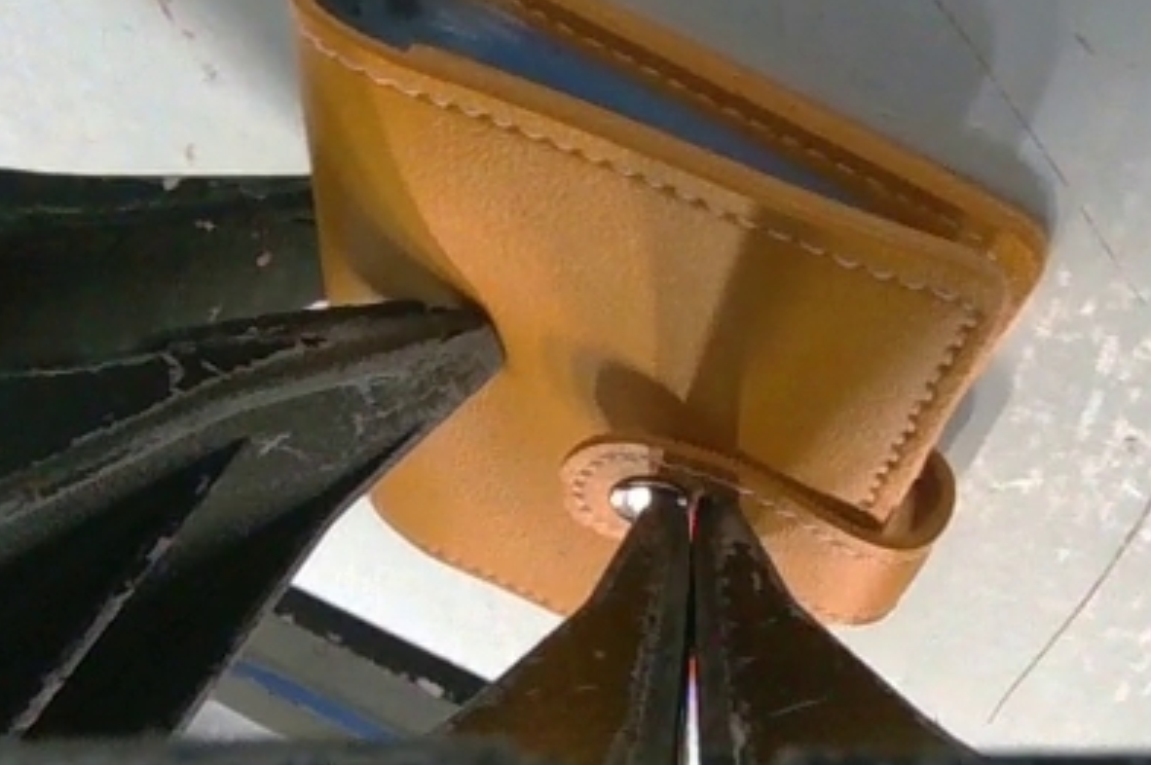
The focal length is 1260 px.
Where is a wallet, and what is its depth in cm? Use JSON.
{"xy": [752, 287], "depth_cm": 11.8}
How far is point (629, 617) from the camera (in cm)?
10.5
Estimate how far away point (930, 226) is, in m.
0.117
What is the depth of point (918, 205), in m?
0.117
